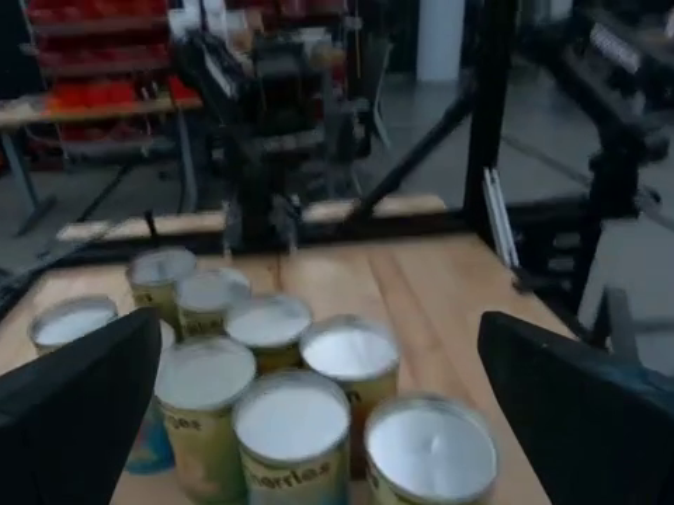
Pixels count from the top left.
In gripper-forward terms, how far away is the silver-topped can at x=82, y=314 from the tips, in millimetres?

About 226mm, forward only.

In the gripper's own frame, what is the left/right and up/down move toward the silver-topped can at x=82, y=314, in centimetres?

Shift 17.6cm to the left and 11.1cm down.

